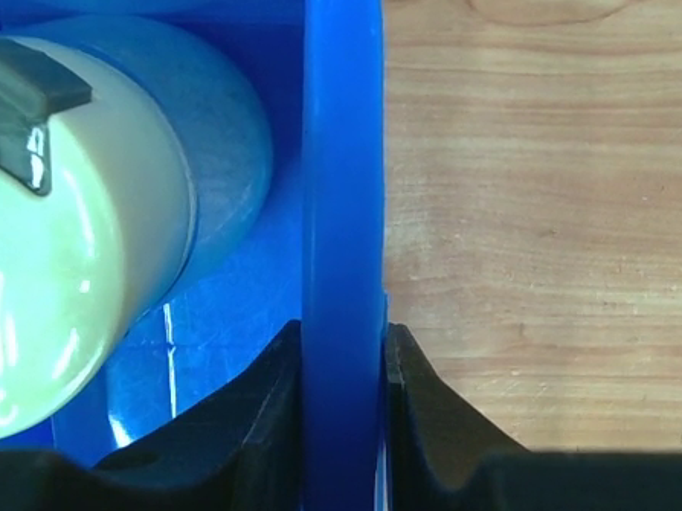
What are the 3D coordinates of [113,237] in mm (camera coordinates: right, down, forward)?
(-28, -2, 84)

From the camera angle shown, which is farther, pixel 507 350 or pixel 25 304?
pixel 507 350

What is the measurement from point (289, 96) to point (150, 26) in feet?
0.131

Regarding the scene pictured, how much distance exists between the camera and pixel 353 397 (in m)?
0.116

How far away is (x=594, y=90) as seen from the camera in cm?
17.8

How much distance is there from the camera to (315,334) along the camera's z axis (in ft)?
0.378

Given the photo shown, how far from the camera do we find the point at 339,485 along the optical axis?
11.6 cm

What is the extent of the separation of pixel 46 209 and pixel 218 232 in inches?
2.76

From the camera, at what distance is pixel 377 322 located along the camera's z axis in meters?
0.117

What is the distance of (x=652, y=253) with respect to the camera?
19.2 cm

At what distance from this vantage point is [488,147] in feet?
0.598

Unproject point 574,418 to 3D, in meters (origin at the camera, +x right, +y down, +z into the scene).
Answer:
(0.075, 0.052, 0.207)

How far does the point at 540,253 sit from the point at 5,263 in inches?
5.82

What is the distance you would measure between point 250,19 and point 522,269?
10.3 cm

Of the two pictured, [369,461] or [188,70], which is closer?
[369,461]

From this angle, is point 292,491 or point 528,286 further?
point 528,286

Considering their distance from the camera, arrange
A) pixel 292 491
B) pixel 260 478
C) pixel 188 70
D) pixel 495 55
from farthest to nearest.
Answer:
1. pixel 495 55
2. pixel 188 70
3. pixel 292 491
4. pixel 260 478

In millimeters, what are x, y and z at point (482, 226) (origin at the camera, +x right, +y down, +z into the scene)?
(41, -8, 189)

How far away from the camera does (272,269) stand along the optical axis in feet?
0.618

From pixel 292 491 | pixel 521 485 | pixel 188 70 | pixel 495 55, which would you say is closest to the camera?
pixel 521 485

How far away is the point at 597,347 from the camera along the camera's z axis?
200 mm

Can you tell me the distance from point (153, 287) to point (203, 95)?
0.177 feet
